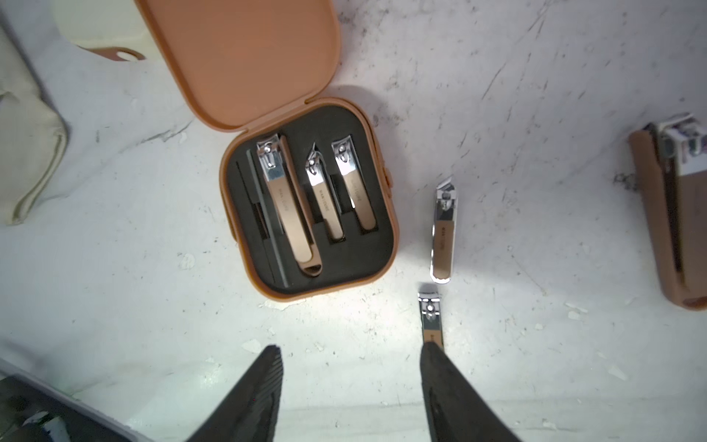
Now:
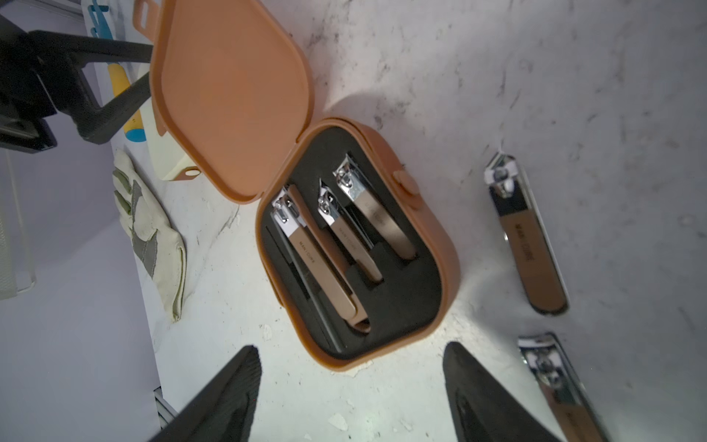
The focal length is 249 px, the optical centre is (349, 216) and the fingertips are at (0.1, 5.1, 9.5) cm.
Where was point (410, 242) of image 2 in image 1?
[374, 219]
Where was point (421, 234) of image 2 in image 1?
[389, 216]
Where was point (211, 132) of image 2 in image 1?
[199, 38]
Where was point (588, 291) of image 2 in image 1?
[460, 273]
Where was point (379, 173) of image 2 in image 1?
[374, 162]
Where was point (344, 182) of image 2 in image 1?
[342, 157]
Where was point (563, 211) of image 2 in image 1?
[465, 227]
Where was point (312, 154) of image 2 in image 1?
[314, 120]
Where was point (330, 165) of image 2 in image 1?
[329, 137]
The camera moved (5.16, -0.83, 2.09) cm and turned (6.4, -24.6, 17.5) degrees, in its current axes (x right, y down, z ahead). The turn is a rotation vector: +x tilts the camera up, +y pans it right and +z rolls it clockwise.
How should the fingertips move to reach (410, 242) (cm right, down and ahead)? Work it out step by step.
Match in image 1: (374, 219)
Lens distortion: small
With the camera's turn undone = (374, 219) rotated by (-6.4, 24.6, -17.5) degrees = (498, 222)
Shift in x = 498 − 410 = 88 px
Pixels from centre = 498 − 349 = 149 px
Depth = (focal length × move right − pixels from centre × move ahead) ÷ shift = (249 × 5.16 − 149 × 2.09) ÷ 88 = (1284.84 − 311.41) ÷ 88 = 973.43 ÷ 88 = 11.1 cm
Right of the camera = (x − centre x) × depth ÷ focal length = (410 − 349) × 11.1 ÷ 249 = 2.7 cm
Down from the camera = (y − centre y) × depth ÷ focal length = (242 − 216) × 11.1 ÷ 249 = 1.2 cm
Offset = (right, down, depth) − fingertips = (2.7, 1.2, 11.1) − (0.1, 5.1, 9.5) = (2.6, -3.9, 1.6) cm
Between the fingers? no
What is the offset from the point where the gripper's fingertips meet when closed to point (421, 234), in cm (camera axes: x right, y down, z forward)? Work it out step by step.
Match in image 1: (389, 216)
Lens distortion: small
With the camera's turn undone = (389, 216) rotated by (-6.4, 24.6, -17.5) degrees = (516, 214)
Shift in x = 516 − 421 = 95 px
Pixels from centre = 516 − 349 = 167 px
Depth = (focal length × move right − pixels from centre × move ahead) ÷ shift = (249 × 5.16 − 167 × 2.09) ÷ 95 = (1284.84 − 349.03) ÷ 95 = 935.81 ÷ 95 = 9.9 cm
Right of the camera = (x − centre x) × depth ÷ focal length = (421 − 349) × 9.9 ÷ 249 = 2.9 cm
Down from the camera = (y − centre y) × depth ÷ focal length = (234 − 216) × 9.9 ÷ 249 = 0.7 cm
Offset = (right, down, depth) − fingertips = (2.9, 0.7, 9.9) − (0.1, 5.1, 9.5) = (2.8, -4.4, 0.4) cm
Between the fingers? no
